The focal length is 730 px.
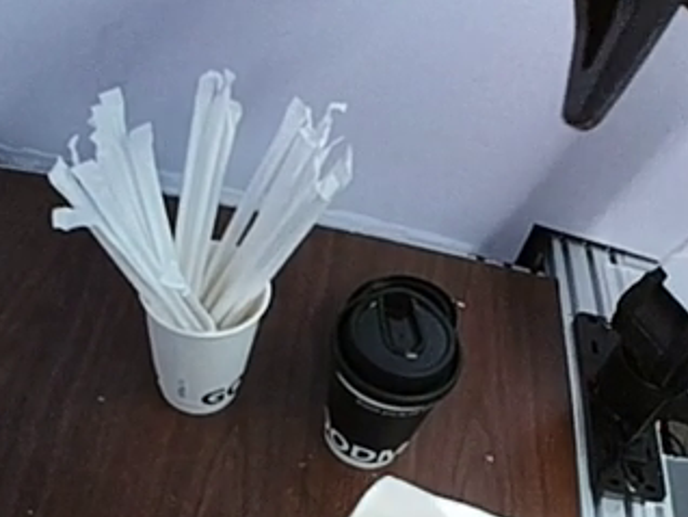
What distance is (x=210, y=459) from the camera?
19.94 inches

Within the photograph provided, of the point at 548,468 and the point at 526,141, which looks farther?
the point at 526,141

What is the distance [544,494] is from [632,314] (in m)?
0.156

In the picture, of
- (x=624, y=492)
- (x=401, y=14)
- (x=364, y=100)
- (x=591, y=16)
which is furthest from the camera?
(x=364, y=100)

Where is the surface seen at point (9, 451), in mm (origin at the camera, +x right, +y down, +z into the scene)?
(-243, 135, 476)

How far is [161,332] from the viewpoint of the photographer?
1.516ft

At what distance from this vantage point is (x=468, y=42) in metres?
0.643

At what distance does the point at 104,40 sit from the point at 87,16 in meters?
0.030

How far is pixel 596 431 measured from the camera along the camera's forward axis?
58.4 cm

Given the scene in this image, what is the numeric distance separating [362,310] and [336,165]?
0.335 feet

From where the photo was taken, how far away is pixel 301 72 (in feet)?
2.230

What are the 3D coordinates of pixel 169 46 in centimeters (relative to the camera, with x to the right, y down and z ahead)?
(-16.3, -20.6, 66.8)

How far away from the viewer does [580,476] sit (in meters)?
0.556

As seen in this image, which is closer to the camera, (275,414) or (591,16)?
(591,16)

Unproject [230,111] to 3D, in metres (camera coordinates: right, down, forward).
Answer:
(-0.073, -0.097, 0.467)

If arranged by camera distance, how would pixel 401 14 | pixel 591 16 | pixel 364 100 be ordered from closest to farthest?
pixel 591 16, pixel 401 14, pixel 364 100

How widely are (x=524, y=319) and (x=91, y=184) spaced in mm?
436

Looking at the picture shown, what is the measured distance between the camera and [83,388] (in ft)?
1.734

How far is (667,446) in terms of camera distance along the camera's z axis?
590 mm

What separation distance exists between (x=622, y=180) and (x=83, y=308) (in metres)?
0.541

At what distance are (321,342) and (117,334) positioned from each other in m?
0.169

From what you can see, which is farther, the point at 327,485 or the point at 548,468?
the point at 548,468

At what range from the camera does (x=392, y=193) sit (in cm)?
76.4
